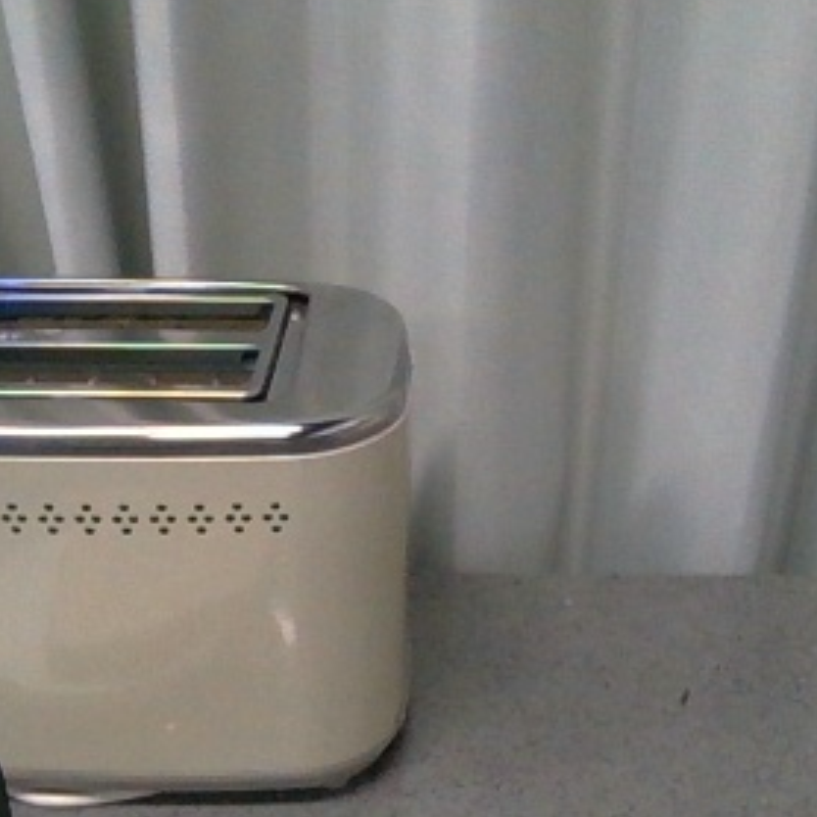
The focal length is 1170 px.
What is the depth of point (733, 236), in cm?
56.1
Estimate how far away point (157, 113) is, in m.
0.550
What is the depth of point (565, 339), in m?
0.626
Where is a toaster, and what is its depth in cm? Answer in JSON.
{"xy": [92, 518], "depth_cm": 41.4}
